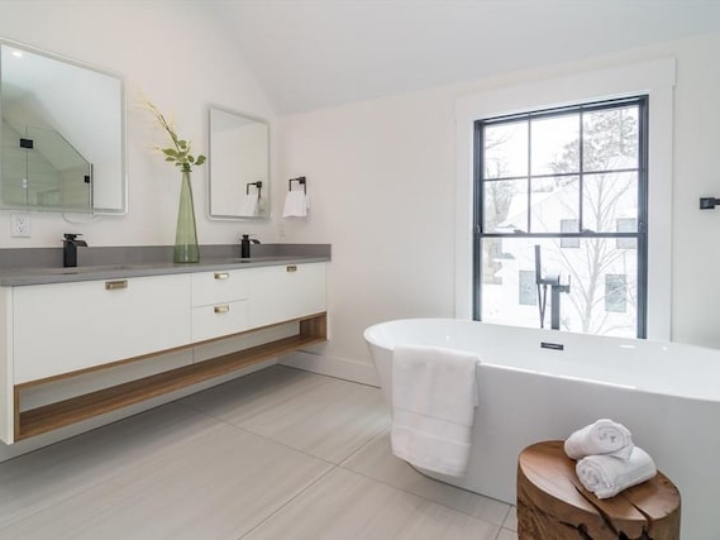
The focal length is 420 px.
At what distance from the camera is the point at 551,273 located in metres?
2.61

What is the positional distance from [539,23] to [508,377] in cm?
197

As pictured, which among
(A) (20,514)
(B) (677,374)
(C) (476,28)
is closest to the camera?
(A) (20,514)

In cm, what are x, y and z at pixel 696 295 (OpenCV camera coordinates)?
(176, 13, 222)

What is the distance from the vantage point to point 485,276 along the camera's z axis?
2.91m

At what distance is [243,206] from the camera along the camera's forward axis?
3386 millimetres

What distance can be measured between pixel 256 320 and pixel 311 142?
161 cm

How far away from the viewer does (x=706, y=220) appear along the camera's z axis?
219 centimetres

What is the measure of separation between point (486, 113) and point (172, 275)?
218 centimetres

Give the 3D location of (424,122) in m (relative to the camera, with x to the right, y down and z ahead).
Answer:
(0.46, -1.05, 2.98)

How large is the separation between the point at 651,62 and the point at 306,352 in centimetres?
305

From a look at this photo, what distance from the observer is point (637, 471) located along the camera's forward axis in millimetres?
1209

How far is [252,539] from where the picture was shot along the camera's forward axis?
1.56m

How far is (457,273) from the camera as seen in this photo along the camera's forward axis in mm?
2877

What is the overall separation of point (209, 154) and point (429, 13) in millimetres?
1774

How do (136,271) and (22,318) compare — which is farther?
(136,271)

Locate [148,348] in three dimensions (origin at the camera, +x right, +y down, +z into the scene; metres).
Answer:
(-1.10, 0.41, 2.18)

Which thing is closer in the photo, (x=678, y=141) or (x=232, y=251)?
(x=678, y=141)

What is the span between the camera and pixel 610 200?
2493 millimetres

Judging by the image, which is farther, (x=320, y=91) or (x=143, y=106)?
(x=320, y=91)

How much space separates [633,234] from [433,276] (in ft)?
3.97

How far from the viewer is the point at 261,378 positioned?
340 cm

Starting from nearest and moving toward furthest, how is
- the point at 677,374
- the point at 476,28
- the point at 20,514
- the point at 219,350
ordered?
the point at 20,514
the point at 677,374
the point at 476,28
the point at 219,350
